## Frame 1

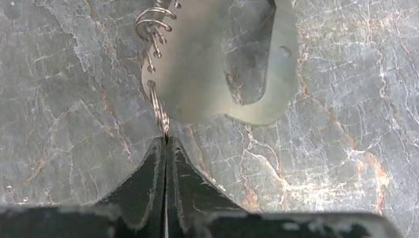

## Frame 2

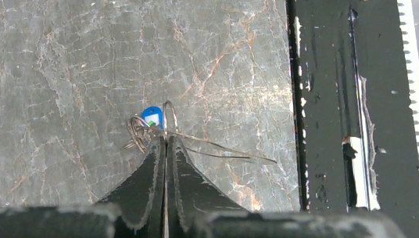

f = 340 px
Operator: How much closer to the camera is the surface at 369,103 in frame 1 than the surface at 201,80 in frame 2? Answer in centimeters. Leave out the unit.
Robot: 11.8
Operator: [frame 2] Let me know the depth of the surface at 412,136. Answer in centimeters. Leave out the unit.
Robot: 36.9
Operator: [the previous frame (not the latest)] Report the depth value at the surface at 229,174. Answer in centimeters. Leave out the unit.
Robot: 24.4
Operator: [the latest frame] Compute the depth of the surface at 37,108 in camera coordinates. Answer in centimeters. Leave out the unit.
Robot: 34.6
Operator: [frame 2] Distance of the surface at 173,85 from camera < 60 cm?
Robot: Yep.
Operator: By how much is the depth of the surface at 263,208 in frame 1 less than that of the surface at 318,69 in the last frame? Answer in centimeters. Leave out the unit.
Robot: 12.8
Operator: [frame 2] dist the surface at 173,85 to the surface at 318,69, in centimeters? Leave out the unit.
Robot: 15.5
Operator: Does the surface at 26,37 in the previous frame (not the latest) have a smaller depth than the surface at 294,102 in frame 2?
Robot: Yep.
